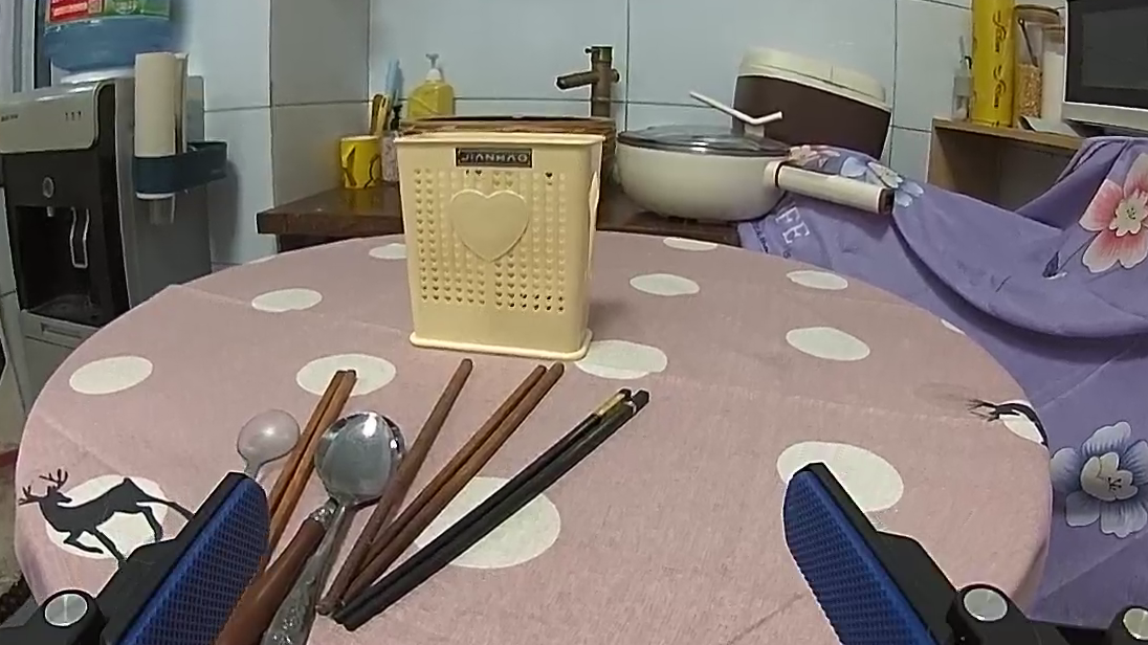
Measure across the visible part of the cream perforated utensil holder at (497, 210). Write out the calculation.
Physical size ≈ 13.2 cm
Opposite edges: (406, 238), (591, 247)
Apparent size = sqrt((591 - 406)^2 + (247 - 238)^2) = 185 px
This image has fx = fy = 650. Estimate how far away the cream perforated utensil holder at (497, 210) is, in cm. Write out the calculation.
Distance from the camera = focal length * physical size / apparent size = 650 * 13.2 / 185 = 46.4 cm
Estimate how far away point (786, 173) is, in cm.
87.0
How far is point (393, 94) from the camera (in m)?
1.36
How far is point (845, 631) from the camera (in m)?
0.08
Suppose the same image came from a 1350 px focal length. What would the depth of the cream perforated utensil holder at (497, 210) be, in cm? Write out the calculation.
Distance from the camera = focal length * physical size / apparent size = 1350 * 13.2 / 185 = 96.3 cm
